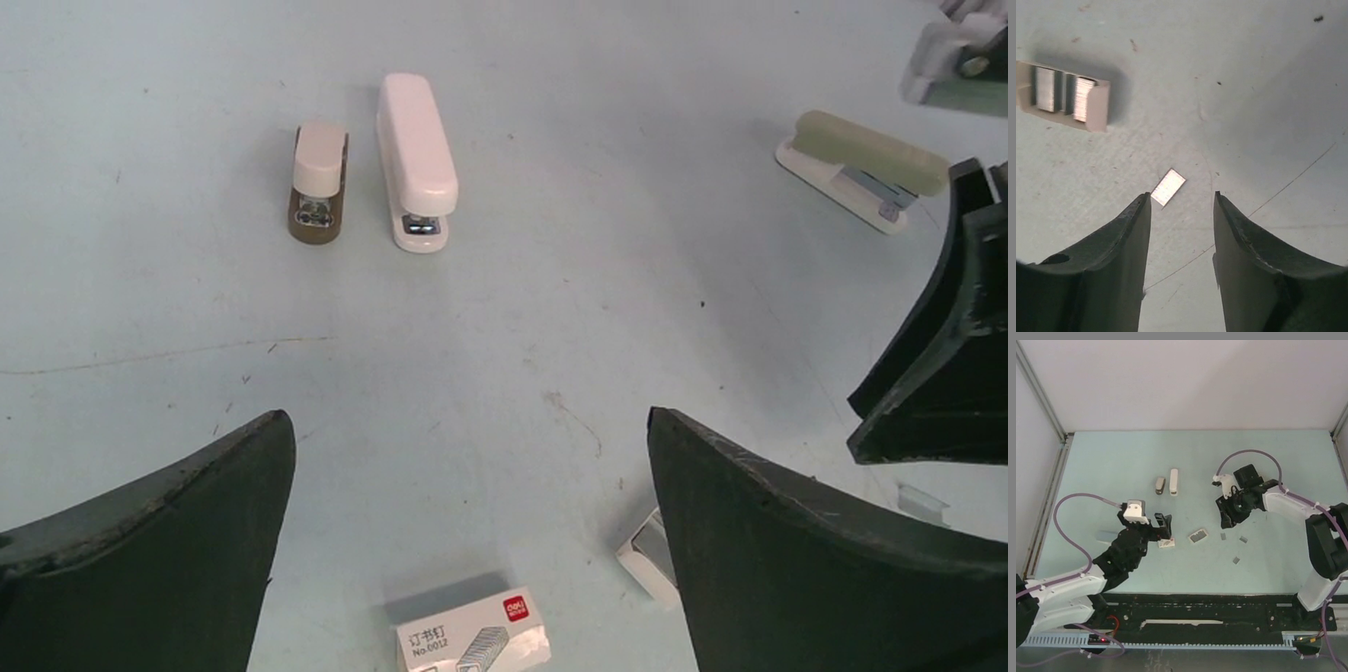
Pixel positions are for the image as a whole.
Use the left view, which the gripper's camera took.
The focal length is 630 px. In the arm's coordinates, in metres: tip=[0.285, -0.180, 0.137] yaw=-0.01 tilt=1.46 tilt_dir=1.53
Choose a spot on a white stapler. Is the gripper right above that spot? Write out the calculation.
White stapler: pixel (415, 162)
Going straight down, the gripper lands at: (396, 561)
Offset right in the picture ≈ -0.009 m (as if seen from straight overhead; perspective puts the point's pixel right of the landing spot)
Offset up in the picture ≈ 0.181 m
Picture right, in the arm's axes = (cos(yaw), sin(yaw)) = (cos(-0.01), sin(-0.01)) = (1.000, -0.010)
Picture up, in the arm's axes = (-sin(yaw), cos(yaw)) = (0.010, 1.000)
Move = offset right * picture right + offset up * picture up = -0.009 * (1.000, -0.010) + 0.181 * (0.010, 1.000) = (-0.007, 0.181) m
New position = tip + move = (0.285, -0.180) + (-0.007, 0.181) = (0.278, 0.001) m
Distance to move = sqrt((-0.007)^2 + 0.181^2) = 0.181 m
Lined up (within 0.02 m)? 0.181 >= 0.02, so no
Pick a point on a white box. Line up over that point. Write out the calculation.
White box: pixel (470, 640)
Going straight down, the gripper lands at: (396, 561)
Offset right in the picture ≈ 0.026 m
Offset up in the picture ≈ -0.032 m
Picture right, in the arm's axes = (cos(yaw), sin(yaw)) = (cos(-0.01), sin(-0.01)) = (1.000, -0.010)
Picture up, in the arm's axes = (-sin(yaw), cos(yaw)) = (0.010, 1.000)
Move = offset right * picture right + offset up * picture up = 0.026 * (1.000, -0.010) + (-0.032) * (0.010, 1.000) = (0.026, -0.032) m
New position = tip + move = (0.285, -0.180) + (0.026, -0.032) = (0.311, -0.212) m
Distance to move = sqrt(0.026^2 + (-0.032)^2) = 0.041 m
Lined up before the move (within 0.02 m)? 0.041 >= 0.02, so no
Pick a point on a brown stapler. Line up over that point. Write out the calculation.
Brown stapler: pixel (320, 182)
Going straight down, the gripper lands at: (396, 561)
Offset right in the picture ≈ -0.053 m
Offset up in the picture ≈ 0.162 m
Picture right, in the arm's axes = (cos(yaw), sin(yaw)) = (cos(-0.01), sin(-0.01)) = (1.000, -0.010)
Picture up, in the arm's axes = (-sin(yaw), cos(yaw)) = (0.010, 1.000)
Move = offset right * picture right + offset up * picture up = -0.053 * (1.000, -0.010) + 0.162 * (0.010, 1.000) = (-0.051, 0.163) m
New position = tip + move = (0.285, -0.180) + (-0.051, 0.163) = (0.234, -0.017) m
Distance to move = sqrt((-0.051)^2 + 0.163^2) = 0.171 m
Lined up before the move (within 0.02 m)? 0.171 >= 0.02, so no
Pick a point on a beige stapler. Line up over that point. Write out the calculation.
Beige stapler: pixel (864, 152)
Going straight down, the gripper lands at: (396, 561)
Offset right in the picture ≈ 0.298 m
Offset up in the picture ≈ 0.277 m
Picture right, in the arm's axes = (cos(yaw), sin(yaw)) = (cos(-0.01), sin(-0.01)) = (1.000, -0.010)
Picture up, in the arm's axes = (-sin(yaw), cos(yaw)) = (0.010, 1.000)
Move = offset right * picture right + offset up * picture up = 0.298 * (1.000, -0.010) + 0.277 * (0.010, 1.000) = (0.301, 0.274) m
New position = tip + move = (0.285, -0.180) + (0.301, 0.274) = (0.586, 0.094) m
Distance to move = sqrt(0.301^2 + 0.274^2) = 0.407 m
Lined up before the move (within 0.02 m)? 0.407 >= 0.02, so no
